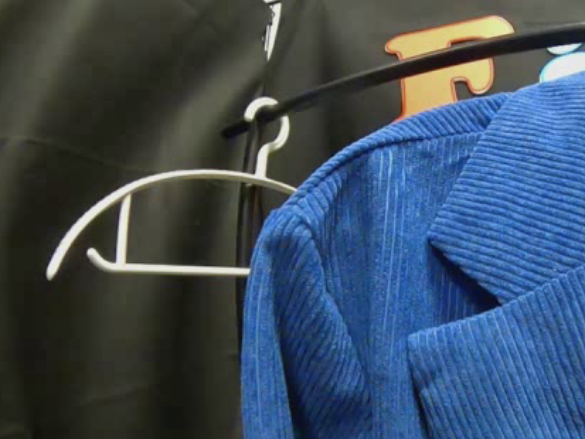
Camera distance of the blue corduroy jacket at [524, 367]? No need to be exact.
Maybe 14 cm.
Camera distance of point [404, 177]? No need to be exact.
Maybe 19 cm.
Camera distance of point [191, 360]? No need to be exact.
Maybe 76 cm.
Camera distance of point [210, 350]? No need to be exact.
Maybe 80 cm.
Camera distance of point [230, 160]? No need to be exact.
Maybe 98 cm.
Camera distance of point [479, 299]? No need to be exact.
Maybe 17 cm.
